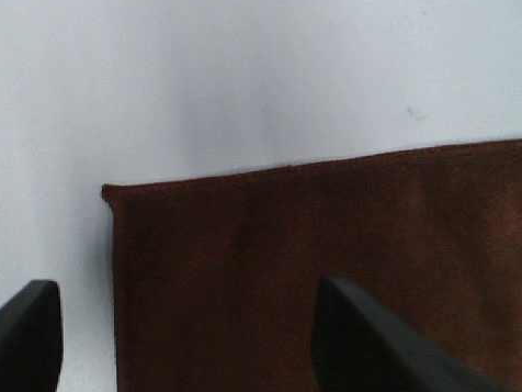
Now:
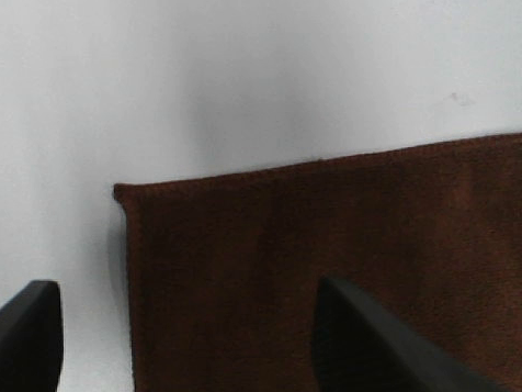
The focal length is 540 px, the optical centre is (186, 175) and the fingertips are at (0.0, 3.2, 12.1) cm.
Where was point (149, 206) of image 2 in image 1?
[134, 205]
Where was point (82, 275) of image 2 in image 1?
[72, 269]
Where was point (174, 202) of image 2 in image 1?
[157, 202]
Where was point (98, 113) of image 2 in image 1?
[90, 119]
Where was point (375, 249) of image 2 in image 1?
[338, 247]
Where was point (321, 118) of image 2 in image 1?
[292, 127]
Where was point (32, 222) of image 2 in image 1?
[27, 221]
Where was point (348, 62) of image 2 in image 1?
[317, 78]
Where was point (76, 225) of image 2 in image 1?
[67, 223]
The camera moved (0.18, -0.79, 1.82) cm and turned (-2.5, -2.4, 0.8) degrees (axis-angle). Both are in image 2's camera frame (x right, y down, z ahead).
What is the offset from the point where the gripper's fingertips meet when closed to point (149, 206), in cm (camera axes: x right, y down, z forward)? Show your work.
Same point in image 1: (134, 205)
Lens distortion: small
Corrected for the turn = (134, 205) rotated by (2.5, 2.4, -0.8) degrees = (157, 182)
Shift in y = 182 − 206 = -24 px
Pixels from centre = 182 − 175 = 7 px
Depth = (focal length × move down − pixels from centre × move ahead) ÷ shift = (540 × (-0.79) − 7 × 1.82) ÷ (-24) = (-426.6 − 12.74) ÷ (-24) = -439.34 ÷ (-24) = 18.3 cm
Right of the camera = (x − centre x) × depth ÷ focal length = (149 − 186) × 18.3 ÷ 540 = -1.3 cm
Down from the camera = (y − centre y) × depth ÷ focal length = (206 − 175) × 18.3 ÷ 540 = 1.1 cm
From the fingertips = (right, down, depth) − fingertips = (-1.3, 1.1, 18.3) − (0.0, 3.2, 12.1) = (-1.3, -2.1, 6.2) cm
Between the fingers? no
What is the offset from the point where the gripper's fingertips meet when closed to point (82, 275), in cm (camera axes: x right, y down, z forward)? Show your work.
Same point in image 1: (72, 269)
Lens distortion: small
Corrected for the turn = (72, 269) rotated by (2.5, 2.4, -0.8) degrees = (97, 246)
Shift in y = 246 − 275 = -29 px
Pixels from centre = 246 − 175 = 71 px
Depth = (focal length × move down − pixels from centre × move ahead) ÷ shift = (540 × (-0.79) − 71 × 1.82) ÷ (-29) = (-426.6 − 129.22) ÷ (-29) = -555.82 ÷ (-29) = 19.2 cm
Right of the camera = (x − centre x) × depth ÷ focal length = (82 − 186) × 19.2 ÷ 540 = -3.7 cm
Down from the camera = (y − centre y) × depth ÷ focal length = (275 − 175) × 19.2 ÷ 540 = 3.6 cm
From the fingertips = (right, down, depth) − fingertips = (-3.7, 3.6, 19.2) − (0.0, 3.2, 12.1) = (-3.7, 0.4, 7.1) cm
Between the fingers? no
